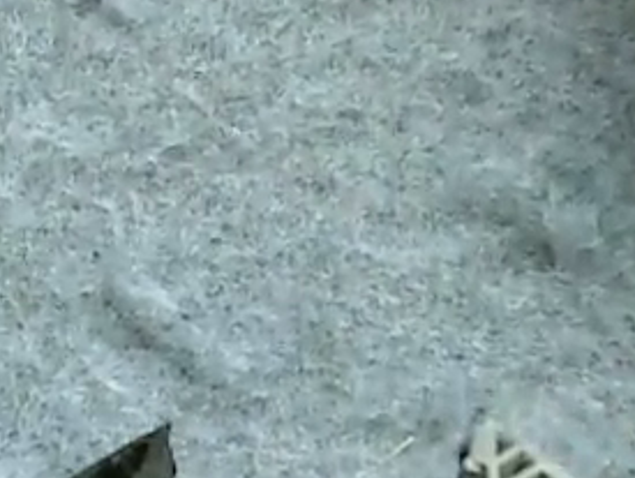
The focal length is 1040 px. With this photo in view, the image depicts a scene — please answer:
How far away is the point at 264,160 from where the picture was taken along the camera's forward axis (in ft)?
0.56

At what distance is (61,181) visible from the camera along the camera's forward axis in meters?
0.17

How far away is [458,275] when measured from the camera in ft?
0.53

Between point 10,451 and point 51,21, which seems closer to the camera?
point 10,451

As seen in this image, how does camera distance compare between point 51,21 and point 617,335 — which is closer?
point 617,335

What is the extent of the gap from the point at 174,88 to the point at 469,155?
0.164ft

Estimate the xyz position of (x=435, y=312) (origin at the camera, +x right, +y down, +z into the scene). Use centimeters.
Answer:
(1.8, 1.1, 16.1)

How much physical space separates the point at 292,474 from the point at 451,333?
32 millimetres

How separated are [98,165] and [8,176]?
1.5 cm

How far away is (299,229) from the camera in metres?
0.17

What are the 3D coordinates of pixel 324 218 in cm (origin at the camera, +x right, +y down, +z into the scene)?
(0.1, -0.3, 16.7)

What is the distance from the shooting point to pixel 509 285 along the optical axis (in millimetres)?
162

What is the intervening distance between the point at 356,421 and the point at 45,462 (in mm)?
48

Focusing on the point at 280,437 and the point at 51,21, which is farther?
the point at 51,21

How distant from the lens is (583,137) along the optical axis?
0.553ft

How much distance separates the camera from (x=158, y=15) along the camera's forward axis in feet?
0.59

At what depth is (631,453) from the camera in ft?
0.50

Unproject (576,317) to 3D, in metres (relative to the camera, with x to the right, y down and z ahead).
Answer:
(0.039, 0.012, 0.160)

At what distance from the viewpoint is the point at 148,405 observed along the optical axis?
0.521ft

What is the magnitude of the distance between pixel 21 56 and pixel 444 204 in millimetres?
77

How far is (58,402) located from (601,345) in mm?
83
